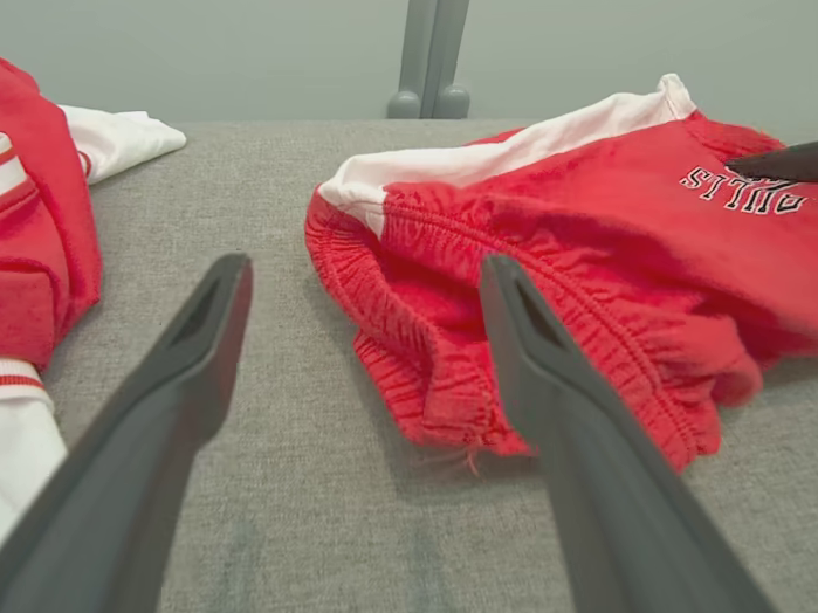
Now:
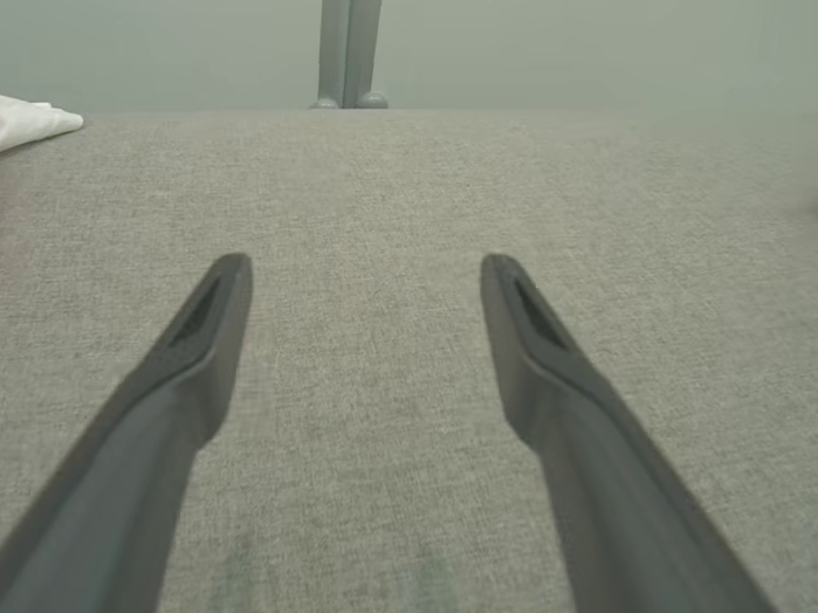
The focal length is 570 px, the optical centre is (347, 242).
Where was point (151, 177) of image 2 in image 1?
[265, 211]
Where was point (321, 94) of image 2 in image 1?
[401, 87]
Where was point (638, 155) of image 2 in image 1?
hidden
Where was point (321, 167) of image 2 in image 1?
hidden
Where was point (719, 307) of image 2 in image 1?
out of view
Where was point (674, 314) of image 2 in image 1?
out of view
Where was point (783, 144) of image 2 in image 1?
out of view
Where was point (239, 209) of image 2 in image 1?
hidden
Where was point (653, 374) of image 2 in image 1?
out of view
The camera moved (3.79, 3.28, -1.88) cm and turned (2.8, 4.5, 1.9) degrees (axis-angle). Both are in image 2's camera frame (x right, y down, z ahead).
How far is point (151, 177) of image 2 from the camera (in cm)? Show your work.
In image 1: (265, 211)
Lens distortion: small
Without the rotation = (265, 211) rotated by (-2.8, -4.5, -1.9) degrees = (218, 242)
Disparity in x = 218 − 151 = 67 px
Pixels from centre = 218 − 347 = -129 px
Depth = (focal length × move right − pixels from centre × move ahead) ÷ disparity = (570 × 3.79 − (-129) × (-1.88)) ÷ 67 = (2160.3 − 242.52) ÷ 67 = 1917.78 ÷ 67 = 28.6 cm
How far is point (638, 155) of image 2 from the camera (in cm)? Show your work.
In image 1: hidden, so can't triangulate
Depth by eye ≈ 35.6 cm
